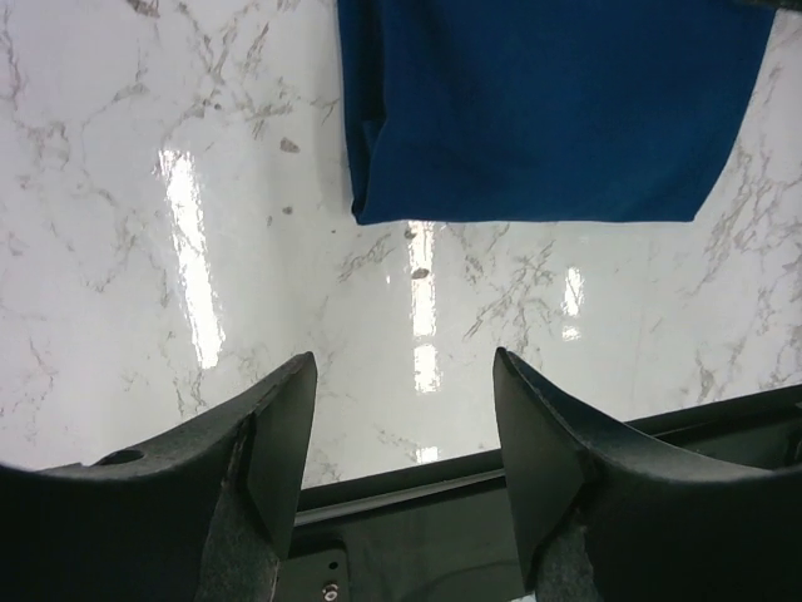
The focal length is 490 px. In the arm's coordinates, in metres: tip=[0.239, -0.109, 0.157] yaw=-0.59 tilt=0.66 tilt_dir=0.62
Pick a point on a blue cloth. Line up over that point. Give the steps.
Blue cloth: pixel (508, 109)
Spot straight below the gripper: (338, 271)
Offset right in the image: about 0.086 m
Offset up in the image: about 0.086 m
Image right, in the arm's axes = (cos(yaw), sin(yaw)) = (cos(-0.59), sin(-0.59)) = (0.831, -0.556)
Image up, in the arm's axes = (-sin(yaw), cos(yaw)) = (0.556, 0.831)
Move = offset right * image right + offset up * image up = 0.086 * (0.831, -0.556) + 0.086 * (0.556, 0.831) = (0.119, 0.024) m
Target = tip + move = (0.239, -0.109) + (0.119, 0.024) = (0.358, -0.085) m
Distance to move = sqrt(0.119^2 + 0.024^2) = 0.121 m
Already lined up (within 0.02 m)? 0.121 >= 0.02, so no
